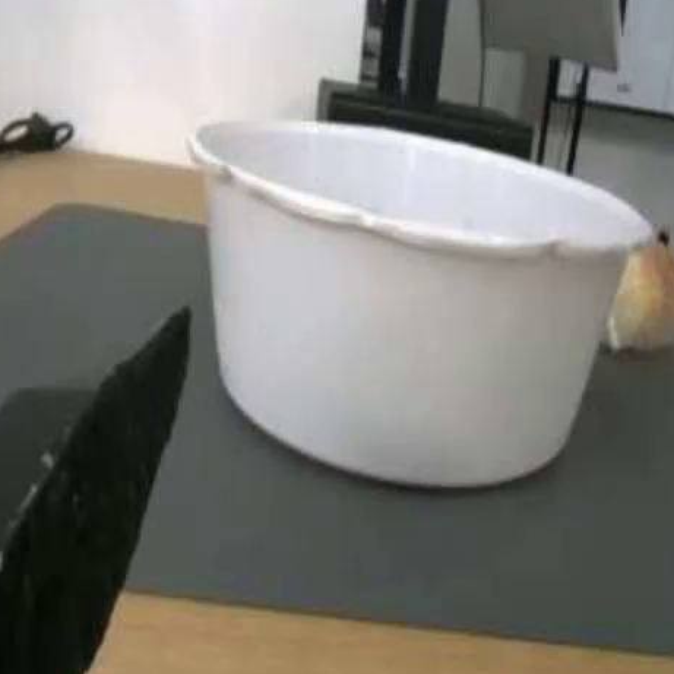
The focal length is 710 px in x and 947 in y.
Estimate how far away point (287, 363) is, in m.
0.288
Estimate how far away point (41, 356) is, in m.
0.348
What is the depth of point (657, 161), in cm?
310.9
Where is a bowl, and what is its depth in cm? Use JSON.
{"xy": [407, 294], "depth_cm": 26.2}
